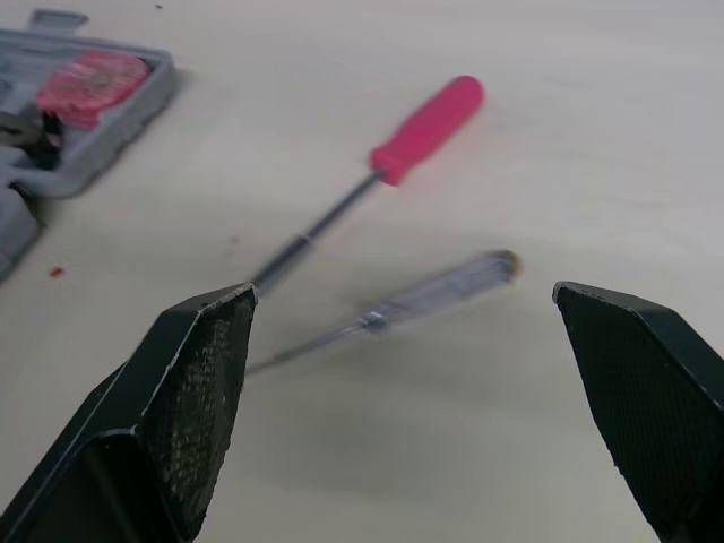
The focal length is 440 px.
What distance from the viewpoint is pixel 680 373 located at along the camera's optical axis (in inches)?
2.44

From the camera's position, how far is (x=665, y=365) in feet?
0.213

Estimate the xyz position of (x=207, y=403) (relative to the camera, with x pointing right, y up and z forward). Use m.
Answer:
(-0.025, -0.021, 0.071)

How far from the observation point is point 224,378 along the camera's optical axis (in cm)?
7.9

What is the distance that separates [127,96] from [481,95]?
7.95 inches

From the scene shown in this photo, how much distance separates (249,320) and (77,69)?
0.247 m

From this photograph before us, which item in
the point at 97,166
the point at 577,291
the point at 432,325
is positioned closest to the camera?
the point at 577,291

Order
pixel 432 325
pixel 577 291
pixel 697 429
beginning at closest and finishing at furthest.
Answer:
pixel 697 429 < pixel 577 291 < pixel 432 325

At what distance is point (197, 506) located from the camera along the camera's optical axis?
0.219 feet

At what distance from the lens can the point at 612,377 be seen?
0.079 meters

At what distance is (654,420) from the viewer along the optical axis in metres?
0.068

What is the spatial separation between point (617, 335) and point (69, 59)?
338 millimetres

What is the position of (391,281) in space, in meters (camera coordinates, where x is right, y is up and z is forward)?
(0.013, -0.003, 0.199)

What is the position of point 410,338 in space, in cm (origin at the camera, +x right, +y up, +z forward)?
(1.9, -2.6, 17.8)

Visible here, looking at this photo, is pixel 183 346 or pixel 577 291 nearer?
pixel 183 346

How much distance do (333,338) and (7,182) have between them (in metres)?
0.176

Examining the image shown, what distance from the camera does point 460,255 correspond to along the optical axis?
0.675 feet

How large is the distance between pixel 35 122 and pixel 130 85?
6.1cm

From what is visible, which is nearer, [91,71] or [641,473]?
[641,473]

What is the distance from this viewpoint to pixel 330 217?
22.2 centimetres

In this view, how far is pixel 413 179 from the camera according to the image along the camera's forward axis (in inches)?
9.38

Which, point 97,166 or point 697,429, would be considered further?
point 97,166
